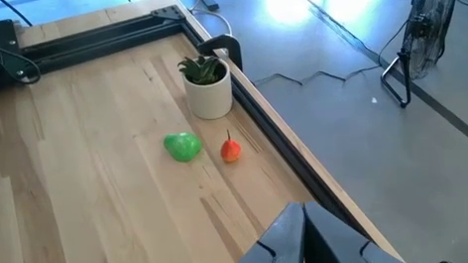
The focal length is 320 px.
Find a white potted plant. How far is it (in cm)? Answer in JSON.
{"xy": [204, 71], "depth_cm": 50.4}
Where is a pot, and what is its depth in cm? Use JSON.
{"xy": [208, 97], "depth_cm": 50.8}
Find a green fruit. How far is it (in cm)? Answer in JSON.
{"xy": [182, 143], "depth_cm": 49.0}
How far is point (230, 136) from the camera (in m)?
0.525
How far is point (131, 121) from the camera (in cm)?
53.9
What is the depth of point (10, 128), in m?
0.521
